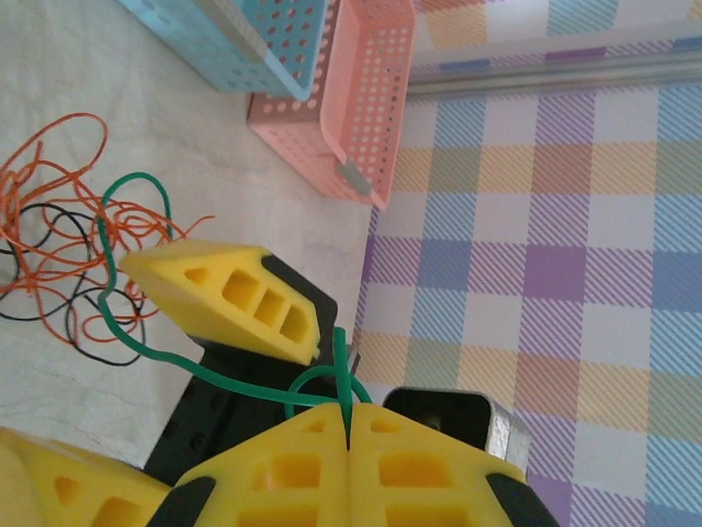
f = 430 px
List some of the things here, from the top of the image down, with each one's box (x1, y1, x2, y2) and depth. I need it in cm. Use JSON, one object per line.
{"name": "pink plastic basket", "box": [249, 0, 416, 209], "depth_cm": 58.1}
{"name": "blue plastic basket", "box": [120, 0, 327, 101], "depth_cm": 35.9}
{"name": "orange string", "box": [0, 113, 214, 344], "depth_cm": 29.2}

